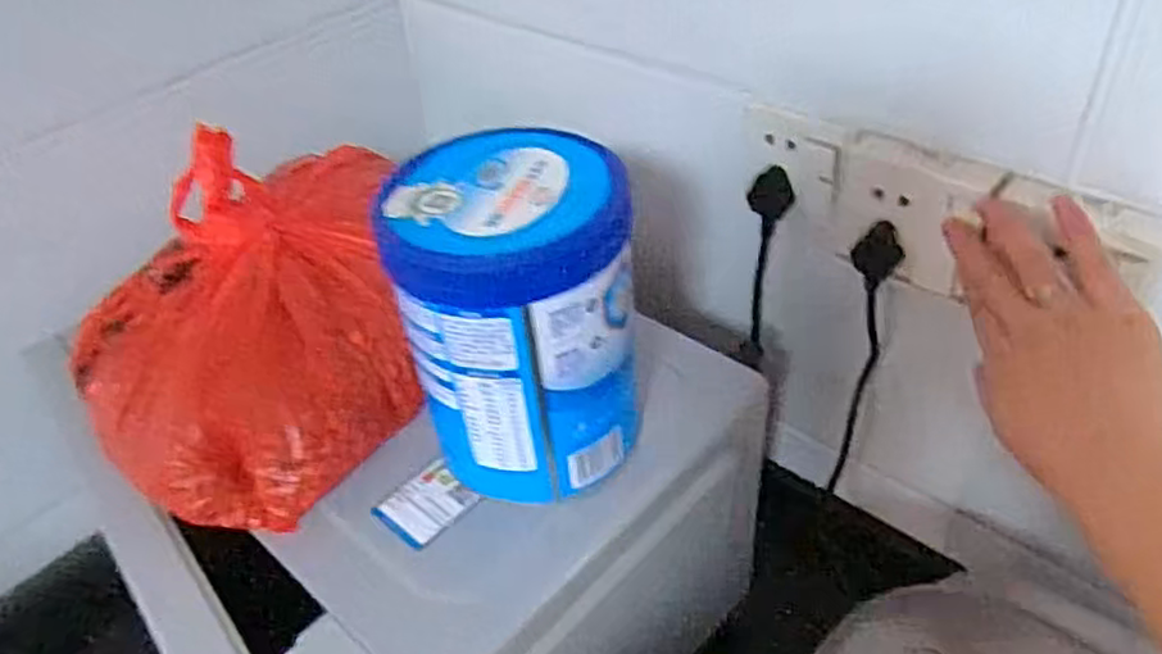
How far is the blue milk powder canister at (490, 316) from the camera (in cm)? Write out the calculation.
Edge pixels: (509, 127), (511, 503)
Actual size ≈ 20.9 cm
Size in the image = √((511 - 509)² + (503 - 127)²) = 376 px
Focal length ≈ 860 px
Depth = focal length × actual size / size in the image = 860 × 20.9 / 376 = 47.8 cm
